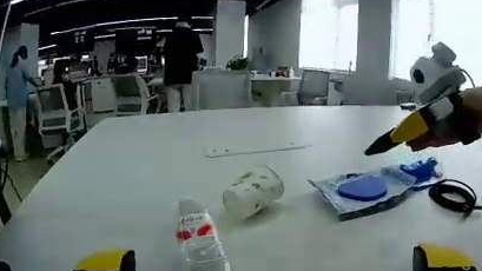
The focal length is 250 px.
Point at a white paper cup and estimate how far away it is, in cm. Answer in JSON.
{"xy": [259, 186], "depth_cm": 37.1}
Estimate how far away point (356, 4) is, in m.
3.205
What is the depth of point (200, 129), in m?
0.844
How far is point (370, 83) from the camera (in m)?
3.112
